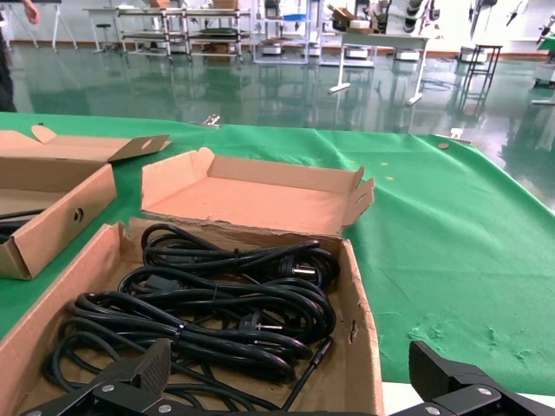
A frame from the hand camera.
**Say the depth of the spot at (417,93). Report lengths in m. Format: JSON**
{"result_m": 3.12}

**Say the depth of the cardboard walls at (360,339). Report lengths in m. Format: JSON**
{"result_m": 0.25}

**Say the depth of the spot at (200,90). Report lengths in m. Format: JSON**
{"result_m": 3.40}

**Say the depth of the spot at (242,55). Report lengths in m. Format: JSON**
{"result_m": 4.42}

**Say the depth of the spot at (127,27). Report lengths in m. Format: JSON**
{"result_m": 4.43}

